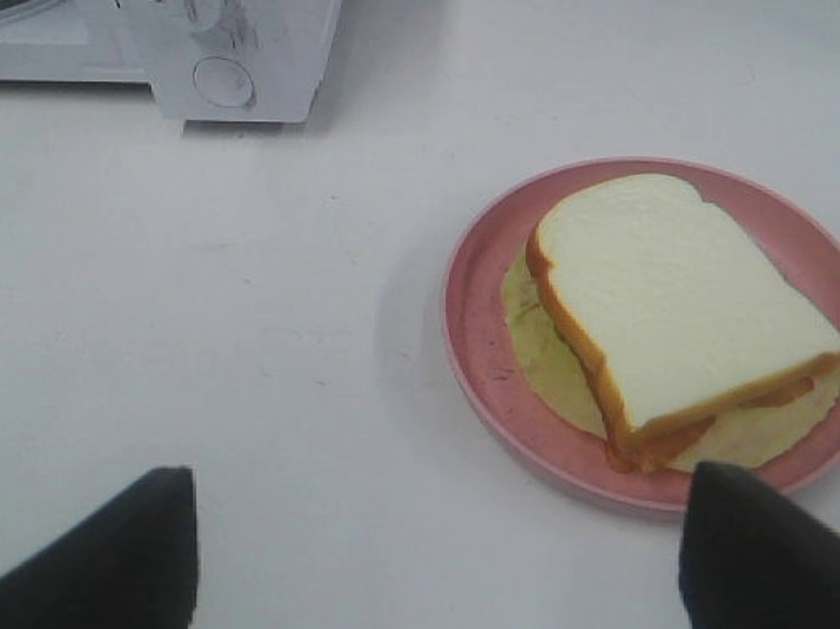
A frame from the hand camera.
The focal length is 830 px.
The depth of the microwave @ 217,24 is 46.2 centimeters.
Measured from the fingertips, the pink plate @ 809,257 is 37.1 centimeters away.
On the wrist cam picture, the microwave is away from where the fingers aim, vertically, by 5.4 centimeters up.
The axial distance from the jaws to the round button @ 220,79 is 41.1 centimeters.
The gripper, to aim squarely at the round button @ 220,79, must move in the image up.
